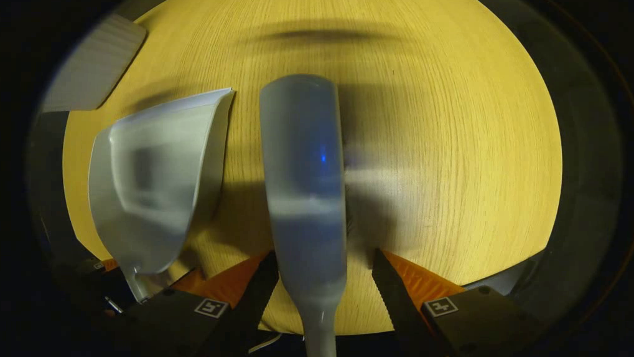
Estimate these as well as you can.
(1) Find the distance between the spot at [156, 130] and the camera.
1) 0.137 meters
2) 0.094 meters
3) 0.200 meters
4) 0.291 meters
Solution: 1
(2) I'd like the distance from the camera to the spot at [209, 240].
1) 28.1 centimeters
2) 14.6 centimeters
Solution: 2
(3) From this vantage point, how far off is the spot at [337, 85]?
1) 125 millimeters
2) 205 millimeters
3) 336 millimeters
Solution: 1
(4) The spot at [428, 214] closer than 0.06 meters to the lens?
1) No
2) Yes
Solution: 1
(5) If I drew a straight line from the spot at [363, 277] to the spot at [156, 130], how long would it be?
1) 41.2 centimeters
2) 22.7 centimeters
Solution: 2
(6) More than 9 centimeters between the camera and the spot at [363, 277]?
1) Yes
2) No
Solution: 1
